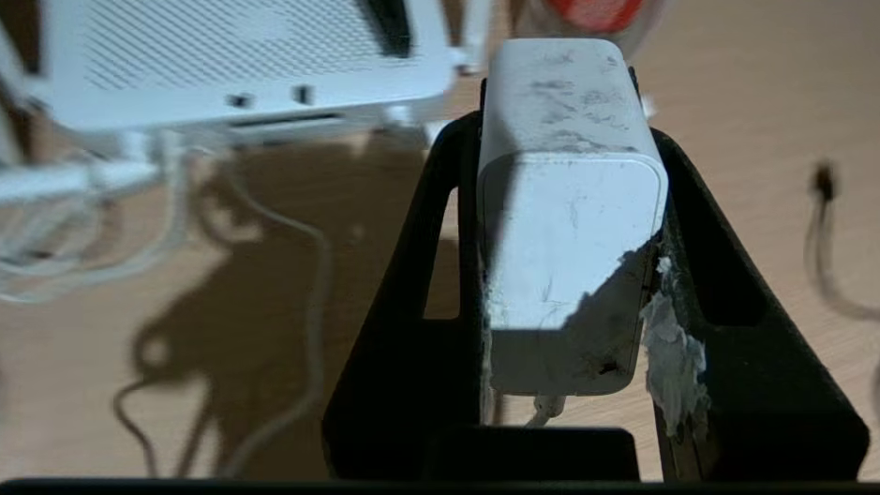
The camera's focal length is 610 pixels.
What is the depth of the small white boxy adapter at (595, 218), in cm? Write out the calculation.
True size ≈ 2.9 cm
Edge pixels: (479, 218), (663, 218)
Size in pixels = 663 - 479 = 184 px
Depth = focal length · true size / size in pixels = 610 · 2.9 / 184 = 9.6 cm
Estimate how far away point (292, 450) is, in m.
0.269
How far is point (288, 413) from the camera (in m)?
0.275
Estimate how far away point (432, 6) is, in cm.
35.1
